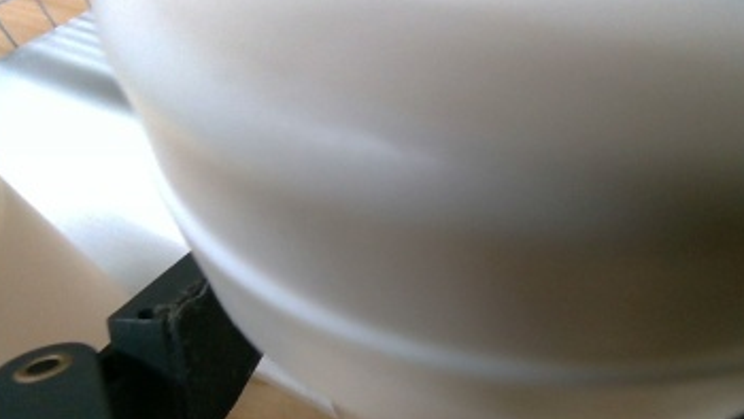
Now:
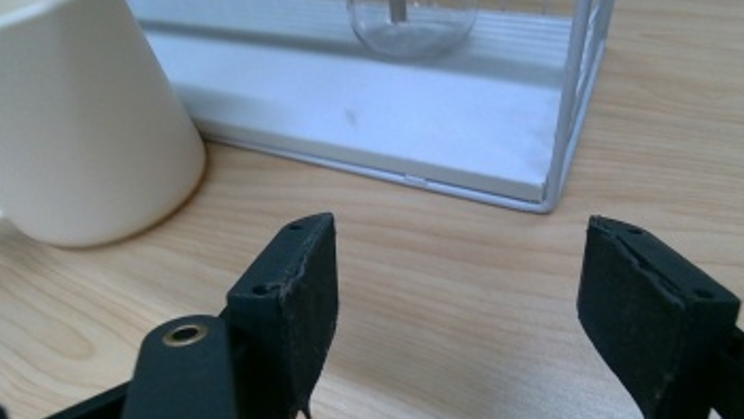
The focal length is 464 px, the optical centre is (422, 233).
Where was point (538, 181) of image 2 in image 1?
out of view
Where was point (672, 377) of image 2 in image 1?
on the gripper
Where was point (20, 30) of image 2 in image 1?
out of view
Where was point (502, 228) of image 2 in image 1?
out of view
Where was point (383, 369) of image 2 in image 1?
out of view
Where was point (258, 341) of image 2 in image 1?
on the gripper
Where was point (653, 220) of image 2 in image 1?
out of view
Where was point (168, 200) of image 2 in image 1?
out of view
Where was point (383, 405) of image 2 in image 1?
out of view
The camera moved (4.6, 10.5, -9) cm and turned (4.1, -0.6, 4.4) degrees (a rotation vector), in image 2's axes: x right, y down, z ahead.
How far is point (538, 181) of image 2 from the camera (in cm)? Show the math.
In image 1: out of view, so can't triangulate
Depth by eye ≈ 17.9 cm
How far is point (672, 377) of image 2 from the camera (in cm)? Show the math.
In image 1: it moves with the camera, so can't triangulate
Depth by eye ≈ 7.3 cm
